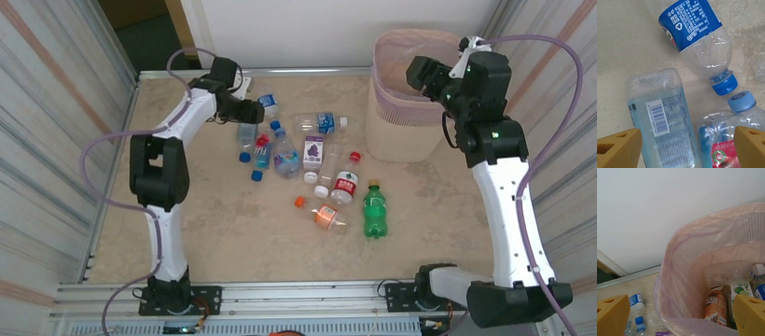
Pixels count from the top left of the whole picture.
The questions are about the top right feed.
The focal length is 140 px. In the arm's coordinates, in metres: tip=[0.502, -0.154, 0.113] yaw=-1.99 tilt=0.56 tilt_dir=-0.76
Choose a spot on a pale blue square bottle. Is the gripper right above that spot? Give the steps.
Pale blue square bottle: pixel (662, 119)
Where the gripper would land: (678, 121)
Error right in the image ≈ -0.016 m
Error up in the image ≈ 0.003 m
Image right, in the arm's axes = (cos(yaw), sin(yaw)) = (cos(-1.99), sin(-1.99)) = (-0.407, -0.913)
Image up, in the arm's axes = (-sin(yaw), cos(yaw)) = (0.913, -0.407)
Move = error right × image right + error up × image up = -0.016 × (-0.407, -0.913) + 0.003 × (0.913, -0.407) = (0.009, 0.013) m
Target = tip + move = (0.502, -0.154) + (0.009, 0.013) = (0.511, -0.141) m
Distance to move = √(0.009² + 0.013²) = 0.016 m
Lined up (within 0.02 m)? 0.016 < 0.02, so yes
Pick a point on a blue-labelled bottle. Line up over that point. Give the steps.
Blue-labelled bottle: pixel (697, 31)
Where the gripper would land: (678, 121)
Error right in the image ≈ 0.017 m
Error up in the image ≈ 0.089 m
Image right, in the arm's axes = (cos(yaw), sin(yaw)) = (cos(-1.99), sin(-1.99)) = (-0.407, -0.913)
Image up, in the arm's axes = (-sin(yaw), cos(yaw)) = (0.913, -0.407)
Move = error right × image right + error up × image up = 0.017 × (-0.407, -0.913) + 0.089 × (0.913, -0.407) = (0.074, -0.052) m
Target = tip + move = (0.502, -0.154) + (0.074, -0.052) = (0.576, -0.206) m
Distance to move = √(0.074² + (-0.052)²) = 0.090 m
Lined up before moving (within 0.02 m)? 0.090 ≥ 0.02, so no
